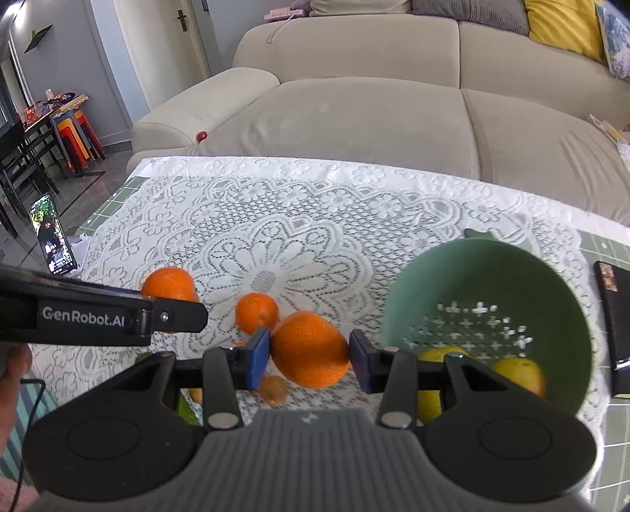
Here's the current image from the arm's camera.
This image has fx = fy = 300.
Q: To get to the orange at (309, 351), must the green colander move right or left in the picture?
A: left
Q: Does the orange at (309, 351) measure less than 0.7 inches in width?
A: no
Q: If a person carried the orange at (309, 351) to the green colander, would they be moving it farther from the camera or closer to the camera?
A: farther
